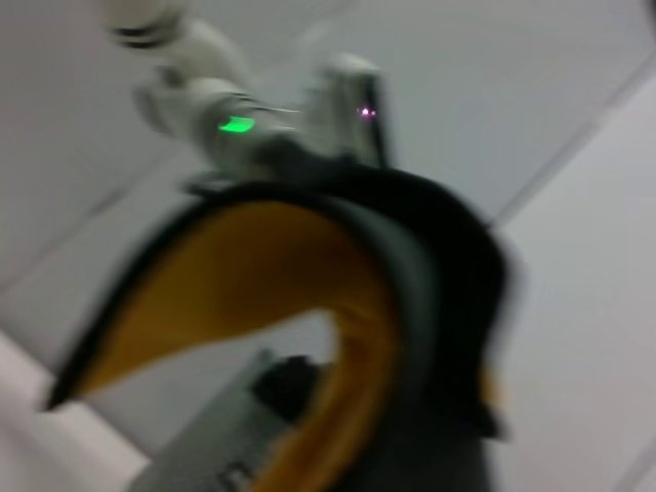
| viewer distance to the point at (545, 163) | 38 in |
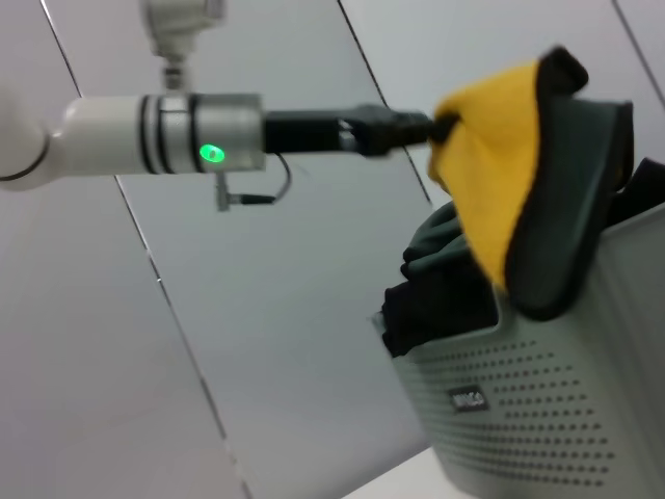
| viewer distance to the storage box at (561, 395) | 17 in |
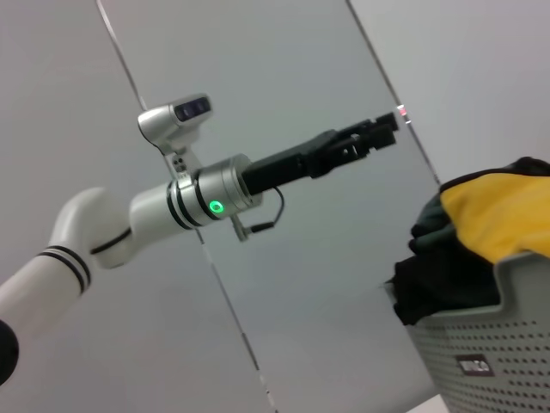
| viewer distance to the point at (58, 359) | 28 in |
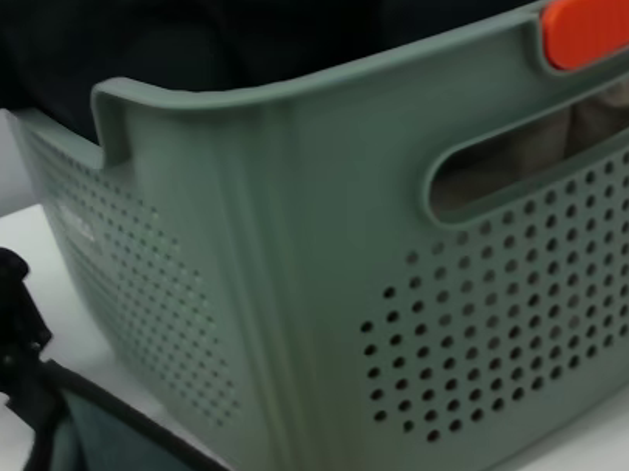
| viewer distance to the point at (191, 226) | 13 in |
